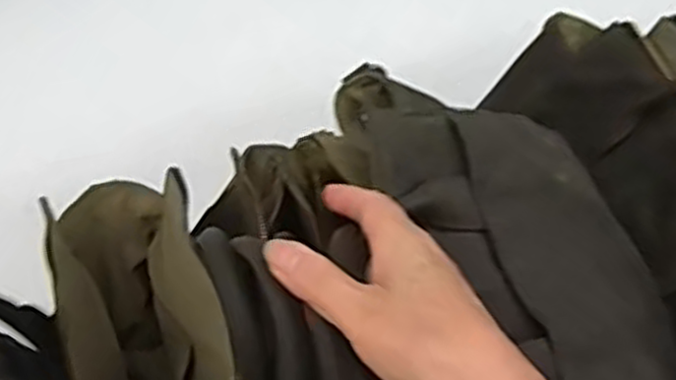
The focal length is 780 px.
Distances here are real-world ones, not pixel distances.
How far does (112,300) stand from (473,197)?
26.3 centimetres

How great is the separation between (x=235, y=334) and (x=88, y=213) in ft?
0.579

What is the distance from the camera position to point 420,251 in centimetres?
34.2

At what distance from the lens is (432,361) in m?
0.304

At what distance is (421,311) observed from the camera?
31.4 centimetres

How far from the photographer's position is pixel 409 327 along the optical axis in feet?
1.021

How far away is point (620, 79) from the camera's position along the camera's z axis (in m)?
0.554

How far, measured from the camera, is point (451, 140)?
0.470 meters

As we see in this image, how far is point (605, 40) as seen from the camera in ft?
1.834

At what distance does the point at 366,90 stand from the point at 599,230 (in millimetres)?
167

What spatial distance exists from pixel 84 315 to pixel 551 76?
1.197 ft

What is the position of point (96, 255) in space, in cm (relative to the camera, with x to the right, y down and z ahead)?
(-16.8, 4.6, 52.7)

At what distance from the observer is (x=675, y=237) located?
1.681 ft

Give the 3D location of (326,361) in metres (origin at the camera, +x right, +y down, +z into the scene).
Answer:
(-0.006, 0.082, 0.363)

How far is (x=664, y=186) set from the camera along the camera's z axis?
1.757 ft

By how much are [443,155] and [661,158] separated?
0.174 meters

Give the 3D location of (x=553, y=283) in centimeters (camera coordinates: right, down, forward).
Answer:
(12.3, 5.5, 45.2)
